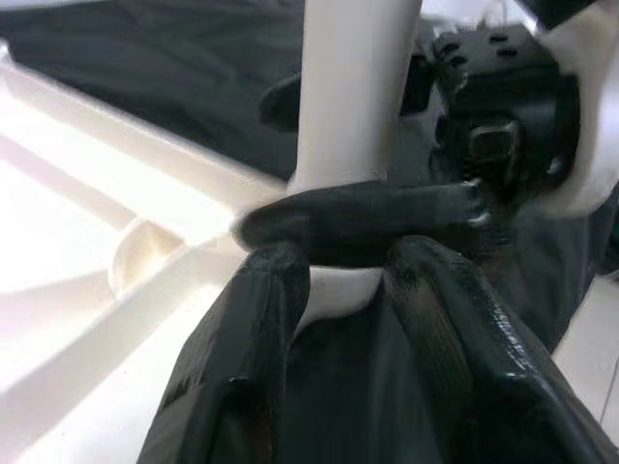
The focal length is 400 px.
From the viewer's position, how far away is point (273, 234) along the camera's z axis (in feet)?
0.373

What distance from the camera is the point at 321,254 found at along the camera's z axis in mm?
110

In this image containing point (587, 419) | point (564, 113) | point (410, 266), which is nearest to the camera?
point (587, 419)

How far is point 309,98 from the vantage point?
0.131 metres

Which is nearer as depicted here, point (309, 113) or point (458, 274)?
point (458, 274)

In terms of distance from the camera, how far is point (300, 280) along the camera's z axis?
0.092 m

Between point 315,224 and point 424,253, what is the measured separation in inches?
1.40

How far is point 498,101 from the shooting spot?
0.113 m

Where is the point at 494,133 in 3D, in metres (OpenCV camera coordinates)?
(0.053, -0.028, 0.115)

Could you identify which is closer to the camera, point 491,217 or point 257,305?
point 257,305

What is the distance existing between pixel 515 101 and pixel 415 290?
0.071m

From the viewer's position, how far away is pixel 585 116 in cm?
11.3

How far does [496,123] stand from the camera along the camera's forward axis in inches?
4.49

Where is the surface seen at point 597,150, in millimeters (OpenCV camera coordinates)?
(82, -23, 113)

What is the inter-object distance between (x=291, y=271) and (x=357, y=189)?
4.1 cm

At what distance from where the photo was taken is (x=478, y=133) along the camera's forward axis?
0.379 feet

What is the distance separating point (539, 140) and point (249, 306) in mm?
99

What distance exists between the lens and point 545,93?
0.111 metres

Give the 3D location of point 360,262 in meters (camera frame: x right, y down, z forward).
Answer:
(0.014, 0.009, 0.117)

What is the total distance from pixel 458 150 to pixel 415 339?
67mm

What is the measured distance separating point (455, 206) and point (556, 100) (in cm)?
4.3

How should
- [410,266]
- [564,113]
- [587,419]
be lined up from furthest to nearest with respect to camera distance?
[564,113] → [410,266] → [587,419]

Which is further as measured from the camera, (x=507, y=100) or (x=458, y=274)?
(x=507, y=100)
